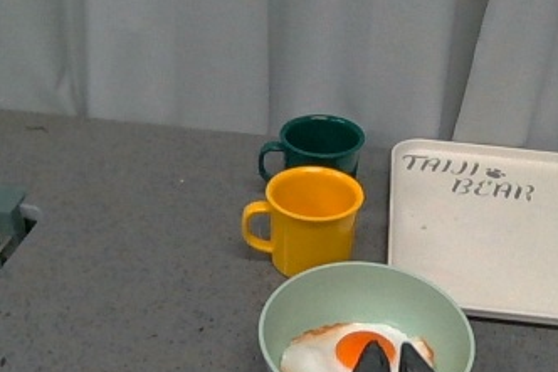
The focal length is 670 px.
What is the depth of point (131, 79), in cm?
73.7
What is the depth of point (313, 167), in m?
0.562
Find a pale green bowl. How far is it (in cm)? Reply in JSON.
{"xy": [336, 292], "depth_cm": 47.4}
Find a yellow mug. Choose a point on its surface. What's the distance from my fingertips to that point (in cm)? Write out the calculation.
Where the fingertips would meet: at (386, 364), depth ≈ 10.2 cm
Yellow mug: at (313, 202), depth ≈ 56.2 cm
Ahead = object depth − fingertip depth = 56.2 − 10.2 = 46.0 cm
Right of the fingertips ≈ -1.4 cm
Down from the fingertips ≈ -5.1 cm
Total distance = √(ahead² + right² + down²) = √(46.0² + (-1.4)² + (-5.1)²) = 46.3 cm
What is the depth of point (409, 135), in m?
0.739
